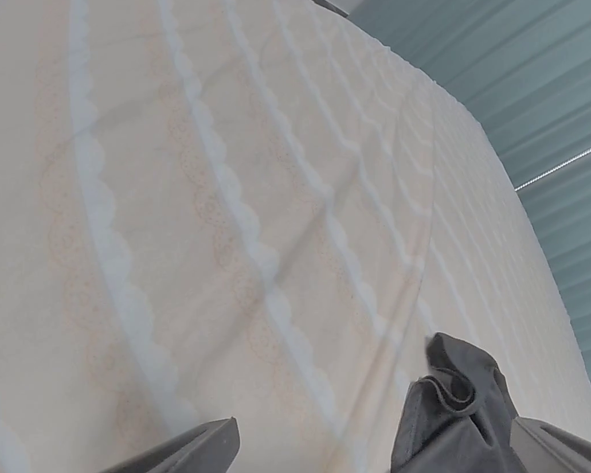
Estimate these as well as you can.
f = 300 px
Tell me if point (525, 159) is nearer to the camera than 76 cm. No.
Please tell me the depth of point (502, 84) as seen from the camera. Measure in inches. 48.8 in.
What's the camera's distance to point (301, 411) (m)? 0.148 m.
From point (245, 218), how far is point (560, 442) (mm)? 186 mm.
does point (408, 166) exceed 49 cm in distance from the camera No.
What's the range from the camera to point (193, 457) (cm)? 6.9 cm.
